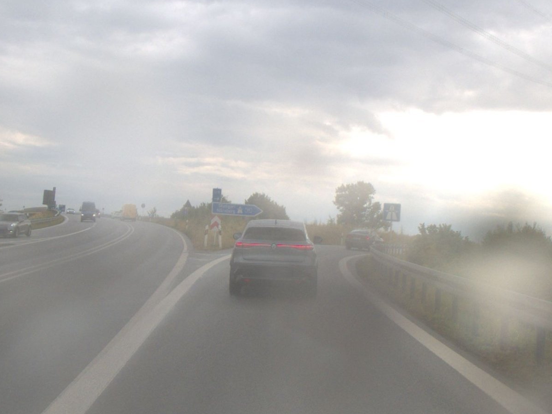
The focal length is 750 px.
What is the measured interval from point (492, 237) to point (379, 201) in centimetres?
3382

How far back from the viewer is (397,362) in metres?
8.15

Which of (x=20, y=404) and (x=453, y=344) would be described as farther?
(x=453, y=344)

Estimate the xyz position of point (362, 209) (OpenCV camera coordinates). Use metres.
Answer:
(4.21, 0.09, 36.50)

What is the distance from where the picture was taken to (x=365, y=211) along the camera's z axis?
36.5 meters

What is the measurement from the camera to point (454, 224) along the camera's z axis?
35.7 metres

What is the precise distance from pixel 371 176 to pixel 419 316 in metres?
23.9

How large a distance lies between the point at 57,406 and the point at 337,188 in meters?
31.2

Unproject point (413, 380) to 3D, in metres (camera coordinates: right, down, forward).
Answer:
(1.34, 1.61, 7.25)

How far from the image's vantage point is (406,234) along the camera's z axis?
36210 mm

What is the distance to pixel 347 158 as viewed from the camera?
120 feet

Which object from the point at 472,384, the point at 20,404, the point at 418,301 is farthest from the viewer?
the point at 418,301

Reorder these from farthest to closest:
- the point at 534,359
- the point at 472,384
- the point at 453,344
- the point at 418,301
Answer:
the point at 418,301, the point at 453,344, the point at 534,359, the point at 472,384

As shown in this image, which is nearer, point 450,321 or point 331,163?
point 450,321

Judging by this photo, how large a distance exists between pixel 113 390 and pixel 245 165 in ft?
103

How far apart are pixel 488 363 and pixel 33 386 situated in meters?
4.74

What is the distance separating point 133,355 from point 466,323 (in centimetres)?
604

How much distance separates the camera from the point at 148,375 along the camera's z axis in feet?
23.2

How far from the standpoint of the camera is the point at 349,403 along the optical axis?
623 cm

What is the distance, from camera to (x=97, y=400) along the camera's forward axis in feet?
20.0

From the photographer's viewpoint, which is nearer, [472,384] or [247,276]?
[472,384]

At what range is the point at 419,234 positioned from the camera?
1525 inches

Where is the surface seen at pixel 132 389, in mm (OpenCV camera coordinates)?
(-1238, 1507, 6425)
